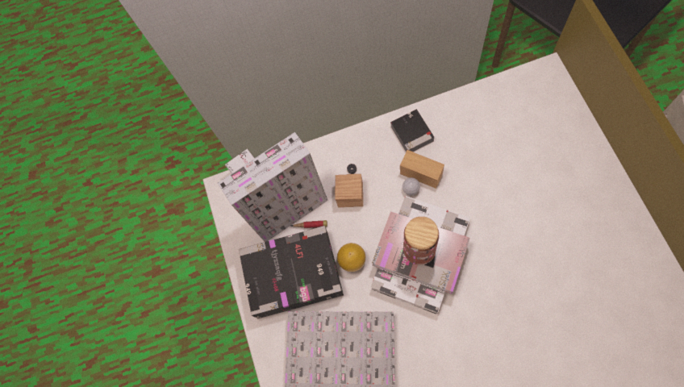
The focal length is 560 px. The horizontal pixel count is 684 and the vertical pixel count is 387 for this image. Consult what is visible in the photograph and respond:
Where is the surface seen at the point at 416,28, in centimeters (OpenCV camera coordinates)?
(23.4, -51.7, 177.1)

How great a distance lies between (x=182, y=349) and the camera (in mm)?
2187

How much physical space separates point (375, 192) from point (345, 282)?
0.231m

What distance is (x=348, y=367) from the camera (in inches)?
47.61

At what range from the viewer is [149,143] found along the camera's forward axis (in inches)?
98.62

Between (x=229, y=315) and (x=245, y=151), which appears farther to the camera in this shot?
(x=229, y=315)

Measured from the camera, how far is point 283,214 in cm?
128.1

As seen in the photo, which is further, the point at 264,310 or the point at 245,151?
the point at 245,151

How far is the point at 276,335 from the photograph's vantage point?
4.199 ft

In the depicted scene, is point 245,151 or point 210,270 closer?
point 245,151

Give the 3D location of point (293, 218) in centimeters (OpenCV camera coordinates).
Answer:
(-11.5, 5.8, 133.3)

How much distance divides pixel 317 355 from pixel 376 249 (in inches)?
10.83

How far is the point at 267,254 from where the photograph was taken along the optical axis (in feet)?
4.210

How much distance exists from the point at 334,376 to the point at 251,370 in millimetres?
1023

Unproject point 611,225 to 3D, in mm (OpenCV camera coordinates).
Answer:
(615, 73, 1288)

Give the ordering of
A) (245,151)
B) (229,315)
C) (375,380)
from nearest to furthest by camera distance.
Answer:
1. (375,380)
2. (245,151)
3. (229,315)

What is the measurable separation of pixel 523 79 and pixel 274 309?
2.748 ft

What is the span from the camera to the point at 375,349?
1.216 metres

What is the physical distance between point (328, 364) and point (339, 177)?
1.377ft

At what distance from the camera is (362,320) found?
1239 millimetres

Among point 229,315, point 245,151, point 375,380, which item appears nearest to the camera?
point 375,380

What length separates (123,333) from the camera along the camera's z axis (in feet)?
7.321

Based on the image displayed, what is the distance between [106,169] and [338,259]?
5.265 ft
